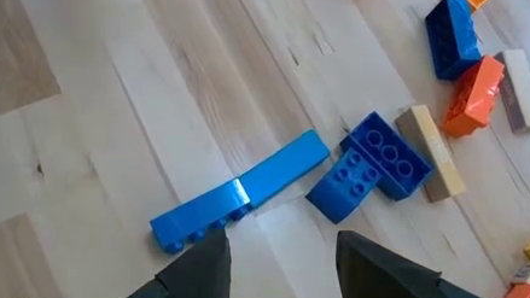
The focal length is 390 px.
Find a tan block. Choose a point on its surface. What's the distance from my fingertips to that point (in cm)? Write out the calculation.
Where the fingertips would meet: at (287, 244), depth ≈ 10.9 cm
Tan block: at (443, 186), depth ≈ 29.8 cm
Forward = object depth - fingertip depth = 29.8 - 10.9 = 18.9 cm
Right of the fingertips ≈ 13.7 cm
Down from the fingertips ≈ -1.2 cm
Straight-line distance = √(forward² + right² + down²) = √(18.9² + 13.7² + (-1.2)²) = 23.4 cm
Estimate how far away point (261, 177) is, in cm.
28.2
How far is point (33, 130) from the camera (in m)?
0.279
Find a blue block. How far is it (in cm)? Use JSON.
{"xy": [456, 56], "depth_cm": 32.6}
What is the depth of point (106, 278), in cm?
26.1
